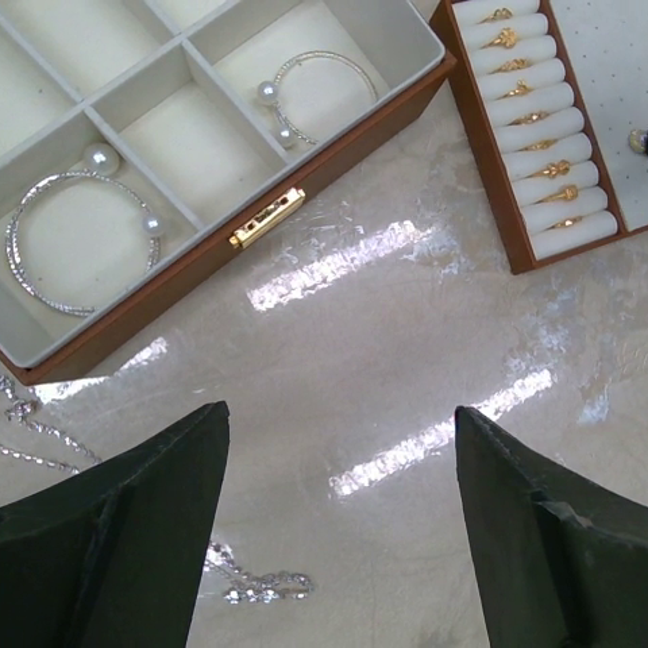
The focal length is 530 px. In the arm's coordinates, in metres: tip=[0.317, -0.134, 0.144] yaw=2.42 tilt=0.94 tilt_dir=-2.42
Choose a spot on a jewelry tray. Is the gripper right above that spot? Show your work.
Jewelry tray: pixel (193, 50)
Where the gripper would land: (307, 395)
Offset right in the picture ≈ -0.057 m
Offset up in the picture ≈ 0.157 m
Picture right, in the arm's axes = (cos(yaw), sin(yaw)) = (cos(2.42), sin(2.42)) = (-0.751, 0.661)
Picture up, in the arm's axes = (-sin(yaw), cos(yaw)) = (-0.661, -0.751)
Move = offset right · picture right + offset up · picture up = -0.057 · (-0.751, 0.661) + 0.157 · (-0.661, -0.751) = (-0.061, -0.156) m
Goal = tip + move = (0.317, -0.134) + (-0.061, -0.156) = (0.256, -0.290) m
Distance to move = √((-0.061)² + (-0.156)²) = 0.168 m
Lined up (within 0.02 m)? 0.168 ≥ 0.02, so no
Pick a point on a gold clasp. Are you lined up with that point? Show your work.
Gold clasp: pixel (289, 203)
Where the gripper would land: (307, 395)
Offset right in the picture ≈ -0.013 m
Offset up in the picture ≈ 0.084 m
Picture right, in the arm's axes = (cos(yaw), sin(yaw)) = (cos(2.42), sin(2.42)) = (-0.751, 0.661)
Picture up, in the arm's axes = (-sin(yaw), cos(yaw)) = (-0.661, -0.751)
Move = offset right · picture right + offset up · picture up = -0.013 · (-0.751, 0.661) + 0.084 · (-0.661, -0.751) = (-0.046, -0.072) m
Goal = tip + move = (0.317, -0.134) + (-0.046, -0.072) = (0.271, -0.206) m
Distance to move = √((-0.046)² + (-0.072)²) = 0.085 m
Lined up (within 0.02 m)? 0.085 ≥ 0.02, so no
